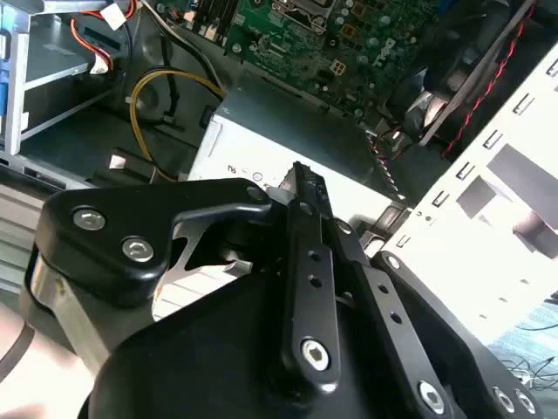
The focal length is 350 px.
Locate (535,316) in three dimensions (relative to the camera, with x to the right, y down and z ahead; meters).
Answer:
(1.253, 0.533, 1.659)

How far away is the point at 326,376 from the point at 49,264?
6.2 centimetres

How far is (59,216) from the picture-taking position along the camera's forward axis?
0.072m

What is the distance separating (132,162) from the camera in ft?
0.763

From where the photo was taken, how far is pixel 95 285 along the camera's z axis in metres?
0.071

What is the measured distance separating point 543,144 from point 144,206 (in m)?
0.421

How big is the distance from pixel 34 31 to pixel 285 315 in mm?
326

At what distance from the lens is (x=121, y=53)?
32.8cm

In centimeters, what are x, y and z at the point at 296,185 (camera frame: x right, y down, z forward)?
(0.8, -0.9, 14.2)

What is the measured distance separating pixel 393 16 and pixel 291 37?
90mm

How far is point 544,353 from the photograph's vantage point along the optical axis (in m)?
1.804

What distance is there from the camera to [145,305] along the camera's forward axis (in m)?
0.076

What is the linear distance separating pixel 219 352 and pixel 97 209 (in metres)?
0.043

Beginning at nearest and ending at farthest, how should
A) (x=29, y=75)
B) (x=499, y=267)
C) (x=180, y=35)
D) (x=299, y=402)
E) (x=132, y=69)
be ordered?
1. (x=299, y=402)
2. (x=29, y=75)
3. (x=180, y=35)
4. (x=132, y=69)
5. (x=499, y=267)

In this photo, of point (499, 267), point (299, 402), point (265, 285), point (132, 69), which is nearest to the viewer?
point (299, 402)

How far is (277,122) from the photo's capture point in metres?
0.248

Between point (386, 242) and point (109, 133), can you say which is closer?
point (386, 242)

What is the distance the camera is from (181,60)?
0.336m

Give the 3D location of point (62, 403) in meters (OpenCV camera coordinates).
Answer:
(-0.249, 0.227, 0.394)

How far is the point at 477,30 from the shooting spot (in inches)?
8.56

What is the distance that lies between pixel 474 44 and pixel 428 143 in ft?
0.217

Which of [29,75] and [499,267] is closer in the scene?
[29,75]
